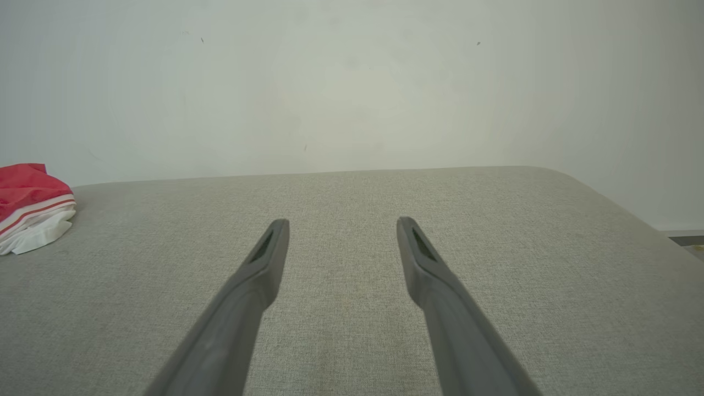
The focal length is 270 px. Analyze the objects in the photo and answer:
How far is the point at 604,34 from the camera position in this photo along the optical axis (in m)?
0.519

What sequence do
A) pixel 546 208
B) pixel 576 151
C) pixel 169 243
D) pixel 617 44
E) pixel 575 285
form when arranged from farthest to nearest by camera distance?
pixel 576 151, pixel 617 44, pixel 546 208, pixel 169 243, pixel 575 285

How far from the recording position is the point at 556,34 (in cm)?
52.4

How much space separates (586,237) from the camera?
289 millimetres

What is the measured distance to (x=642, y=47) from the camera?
52.4cm

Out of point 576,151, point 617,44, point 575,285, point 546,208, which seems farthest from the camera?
point 576,151

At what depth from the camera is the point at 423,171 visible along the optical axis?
474 millimetres

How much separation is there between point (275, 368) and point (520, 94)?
2.262 ft

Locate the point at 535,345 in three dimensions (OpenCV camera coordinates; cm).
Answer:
(13.3, 9.4, 19.1)

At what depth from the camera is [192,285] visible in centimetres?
25.3

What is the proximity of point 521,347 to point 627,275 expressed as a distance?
149 millimetres

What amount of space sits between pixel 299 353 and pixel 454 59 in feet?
2.013

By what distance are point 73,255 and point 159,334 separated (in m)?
0.198

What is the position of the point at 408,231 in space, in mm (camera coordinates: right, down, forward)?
(20, 5, 99)

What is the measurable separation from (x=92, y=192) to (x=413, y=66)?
0.659m

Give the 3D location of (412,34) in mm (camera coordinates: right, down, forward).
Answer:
(118, -371, 538)

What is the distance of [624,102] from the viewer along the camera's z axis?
57.8 cm

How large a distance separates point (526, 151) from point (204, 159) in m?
0.798

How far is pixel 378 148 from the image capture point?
0.652m

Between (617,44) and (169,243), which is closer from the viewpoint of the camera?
(169,243)

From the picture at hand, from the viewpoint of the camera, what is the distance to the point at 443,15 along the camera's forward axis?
0.519 m

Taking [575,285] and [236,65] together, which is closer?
[575,285]
